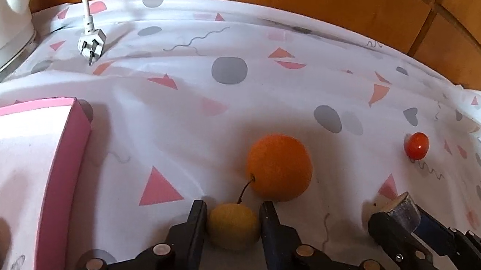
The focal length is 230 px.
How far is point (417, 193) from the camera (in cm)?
16.2
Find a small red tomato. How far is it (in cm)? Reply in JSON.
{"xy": [417, 144], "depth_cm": 17.6}
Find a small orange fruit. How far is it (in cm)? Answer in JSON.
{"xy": [279, 169], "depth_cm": 11.8}
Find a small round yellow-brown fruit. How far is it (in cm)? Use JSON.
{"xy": [232, 225], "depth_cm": 10.6}
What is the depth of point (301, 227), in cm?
13.1
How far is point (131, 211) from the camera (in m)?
0.118
